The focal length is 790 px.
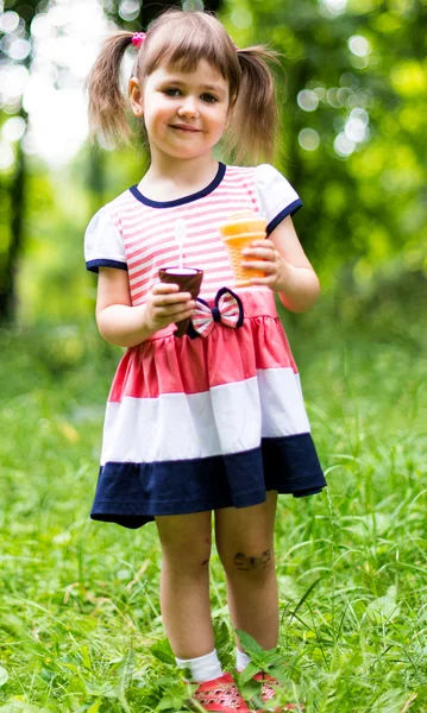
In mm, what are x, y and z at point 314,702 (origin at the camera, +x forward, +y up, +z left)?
(1688, -745, -217)

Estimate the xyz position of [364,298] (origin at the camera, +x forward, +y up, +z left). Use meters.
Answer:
(11.65, 0.86, -2.24)

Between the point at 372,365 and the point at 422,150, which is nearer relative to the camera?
the point at 372,365

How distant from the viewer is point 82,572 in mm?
2611

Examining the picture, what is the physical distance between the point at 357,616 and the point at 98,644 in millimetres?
717

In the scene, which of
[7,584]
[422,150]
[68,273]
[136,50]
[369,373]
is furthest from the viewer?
[68,273]

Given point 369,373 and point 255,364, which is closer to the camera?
point 255,364

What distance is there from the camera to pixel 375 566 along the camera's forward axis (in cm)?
232

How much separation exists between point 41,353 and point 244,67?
6.05 meters

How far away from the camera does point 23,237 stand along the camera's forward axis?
38.1 ft

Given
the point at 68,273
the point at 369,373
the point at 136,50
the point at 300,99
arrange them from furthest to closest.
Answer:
the point at 68,273 > the point at 300,99 > the point at 369,373 > the point at 136,50

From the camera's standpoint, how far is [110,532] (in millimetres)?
3016

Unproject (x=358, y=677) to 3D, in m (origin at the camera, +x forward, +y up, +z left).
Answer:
(1.70, -0.69, -0.31)

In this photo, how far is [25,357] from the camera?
7.11 meters

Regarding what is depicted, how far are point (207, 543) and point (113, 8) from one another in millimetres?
6608

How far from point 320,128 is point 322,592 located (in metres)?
6.39

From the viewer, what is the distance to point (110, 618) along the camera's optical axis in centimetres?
239

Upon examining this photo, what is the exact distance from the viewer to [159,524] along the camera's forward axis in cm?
181

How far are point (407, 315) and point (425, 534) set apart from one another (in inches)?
292

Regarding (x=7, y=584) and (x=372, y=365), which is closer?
(x=7, y=584)

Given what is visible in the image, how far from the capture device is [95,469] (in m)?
3.67

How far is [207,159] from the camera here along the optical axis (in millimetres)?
1879

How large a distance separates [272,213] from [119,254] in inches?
14.7
